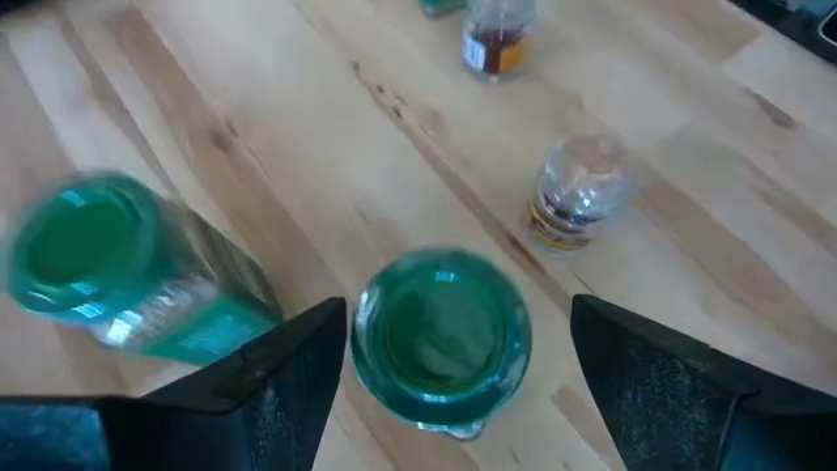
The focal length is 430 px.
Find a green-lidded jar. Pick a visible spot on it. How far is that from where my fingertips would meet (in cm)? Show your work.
Where the fingertips would meet: at (460, 313), depth ≈ 11.0 cm
Green-lidded jar: at (444, 339), depth ≈ 10.2 cm
Forward = object depth − fingertip depth = 10.2 − 11.0 = -0.8 cm
Right of the fingertips ≈ -0.5 cm
Down from the fingertips ≈ 0.5 cm
Distance = √(forward² + right² + down²) = √((-0.8)² + (-0.5)² + 0.5²) = 1.1 cm
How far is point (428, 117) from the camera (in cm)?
26.1
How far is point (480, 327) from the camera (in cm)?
10.2
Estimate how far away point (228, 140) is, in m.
0.26
